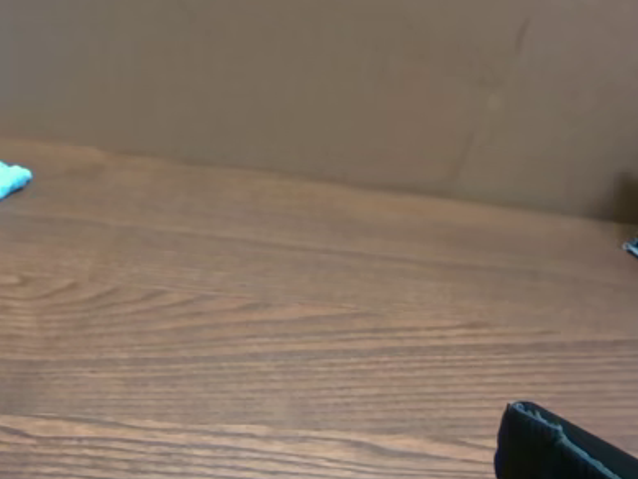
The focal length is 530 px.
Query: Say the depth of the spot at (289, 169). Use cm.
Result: It's 63.9 cm away.
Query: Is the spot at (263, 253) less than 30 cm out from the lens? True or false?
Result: False.
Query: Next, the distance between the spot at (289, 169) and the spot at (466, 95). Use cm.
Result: Best guess: 21.9 cm.
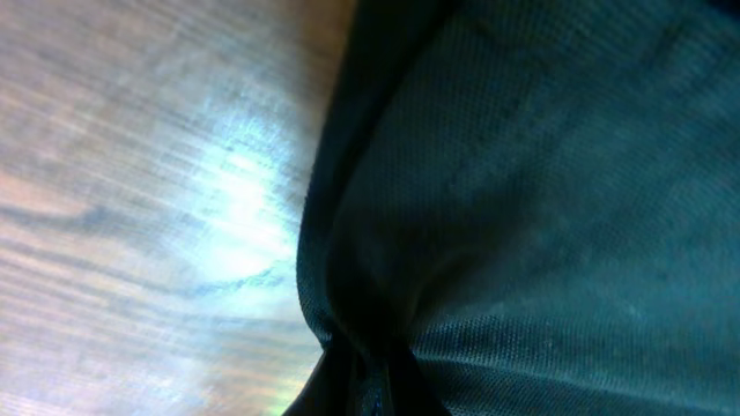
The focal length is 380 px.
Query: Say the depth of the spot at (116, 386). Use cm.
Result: It's 13.3 cm away.
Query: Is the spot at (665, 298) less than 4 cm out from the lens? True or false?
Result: False.
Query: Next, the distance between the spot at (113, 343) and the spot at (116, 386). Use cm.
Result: Best guess: 3.1 cm.
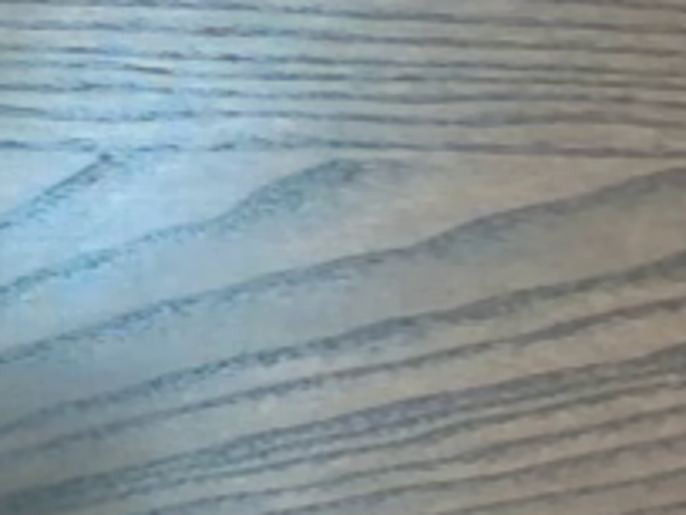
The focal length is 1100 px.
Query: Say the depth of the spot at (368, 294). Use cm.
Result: It's 23.8 cm away.
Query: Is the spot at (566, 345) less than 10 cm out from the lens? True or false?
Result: False.
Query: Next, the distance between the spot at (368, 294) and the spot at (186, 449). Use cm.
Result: Best guess: 5.1 cm.
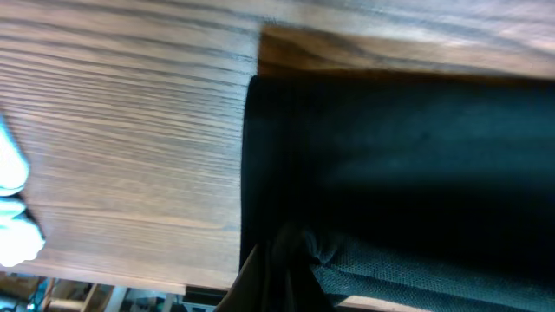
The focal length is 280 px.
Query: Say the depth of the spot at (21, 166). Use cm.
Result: It's 16.1 cm away.
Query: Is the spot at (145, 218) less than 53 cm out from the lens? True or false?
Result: True.
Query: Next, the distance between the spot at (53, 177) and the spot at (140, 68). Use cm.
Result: Best guess: 12.4 cm.
